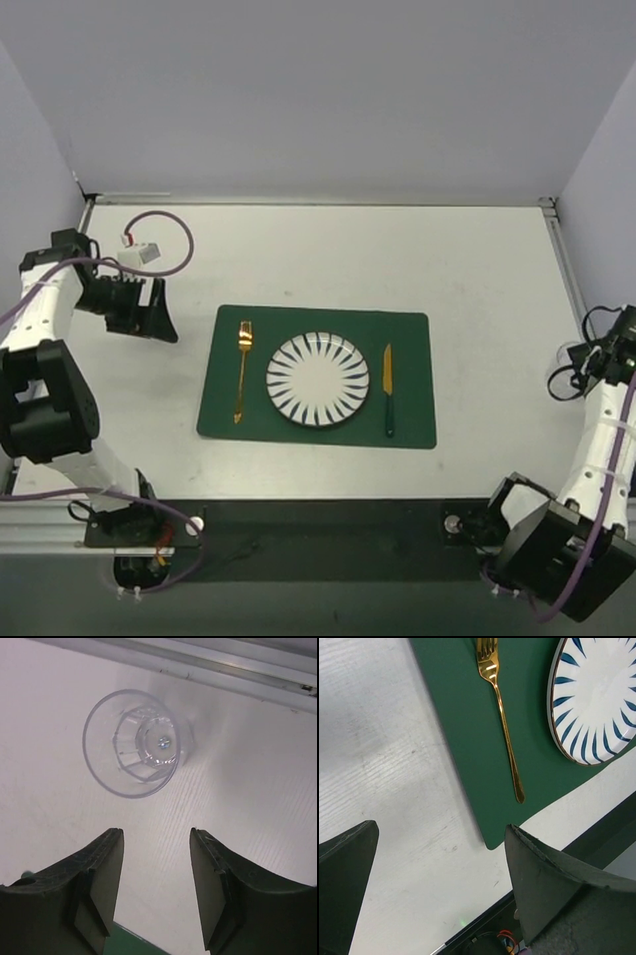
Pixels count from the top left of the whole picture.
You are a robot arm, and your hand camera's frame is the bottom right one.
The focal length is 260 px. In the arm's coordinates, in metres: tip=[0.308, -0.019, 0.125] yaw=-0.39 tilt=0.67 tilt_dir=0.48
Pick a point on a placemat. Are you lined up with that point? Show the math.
Placemat: pixel (457, 717)
Going straight down, the gripper lands at: (390, 776)
Gap right in the picture ≈ 0.069 m
Gap up in the picture ≈ 0.051 m
Picture right, in the arm's axes = (cos(yaw), sin(yaw)) = (cos(-0.39), sin(-0.39)) = (0.925, -0.380)
Picture up, in the arm's axes = (-sin(yaw), cos(yaw)) = (0.380, 0.925)
Move = gap right × picture right + gap up × picture up = 0.069 × (0.925, -0.380) + 0.051 × (0.380, 0.925) = (0.083, 0.021) m
Goal = tip + move = (0.308, -0.019) + (0.083, 0.021) = (0.391, 0.002) m
Distance to move = √(0.083² + 0.021²) = 0.086 m
Lined up (within 0.02 m)? 0.086 ≥ 0.02, so no
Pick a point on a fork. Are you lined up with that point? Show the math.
Fork: pixel (500, 710)
Going straight down, the gripper lands at: (390, 776)
Gap right in the picture ≈ 0.118 m
Gap up in the picture ≈ 0.056 m
Picture right, in the arm's axes = (cos(yaw), sin(yaw)) = (cos(-0.39), sin(-0.39)) = (0.925, -0.380)
Picture up, in the arm's axes = (-sin(yaw), cos(yaw)) = (0.380, 0.925)
Move = gap right × picture right + gap up × picture up = 0.118 × (0.925, -0.380) + 0.056 × (0.380, 0.925) = (0.130, 0.007) m
Goal = tip + move = (0.308, -0.019) + (0.130, 0.007) = (0.438, -0.012) m
Distance to move = √(0.130² + 0.007²) = 0.130 m
Lined up (within 0.02 m)? 0.130 ≥ 0.02, so no
